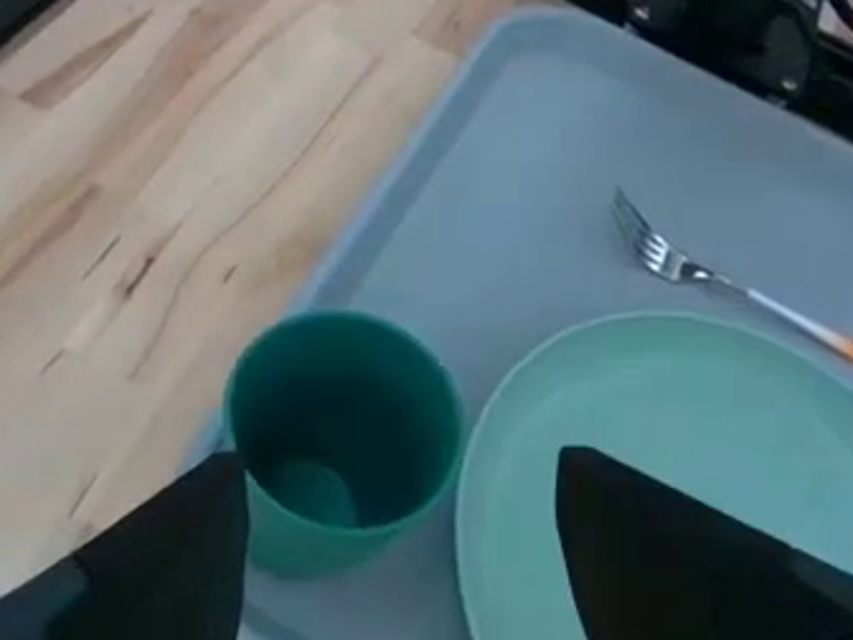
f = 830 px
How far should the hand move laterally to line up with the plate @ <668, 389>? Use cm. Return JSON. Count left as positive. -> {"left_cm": -15.7}
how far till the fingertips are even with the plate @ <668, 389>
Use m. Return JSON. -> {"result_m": 0.274}
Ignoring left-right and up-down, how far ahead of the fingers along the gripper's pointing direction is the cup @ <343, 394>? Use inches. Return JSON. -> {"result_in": 7.6}
